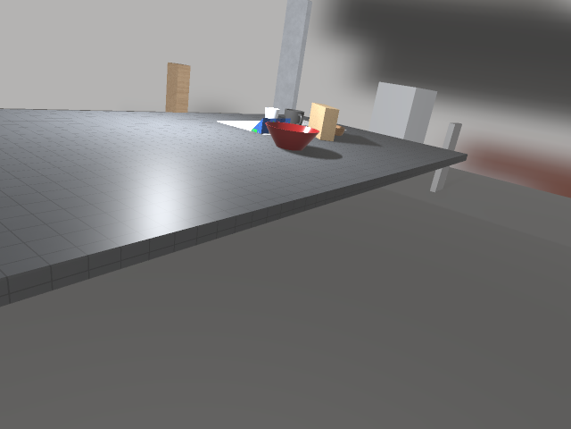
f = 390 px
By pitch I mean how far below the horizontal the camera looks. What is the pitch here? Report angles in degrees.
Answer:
about 20°
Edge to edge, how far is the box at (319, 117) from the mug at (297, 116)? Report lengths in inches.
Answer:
about 1.2 inches
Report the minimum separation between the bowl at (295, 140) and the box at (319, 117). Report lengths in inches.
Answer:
about 6.7 inches
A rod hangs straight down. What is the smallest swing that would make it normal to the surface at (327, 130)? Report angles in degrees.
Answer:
about 90°
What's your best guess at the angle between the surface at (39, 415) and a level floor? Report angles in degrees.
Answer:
about 0°
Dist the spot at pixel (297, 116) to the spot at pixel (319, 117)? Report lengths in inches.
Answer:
about 6.8 inches
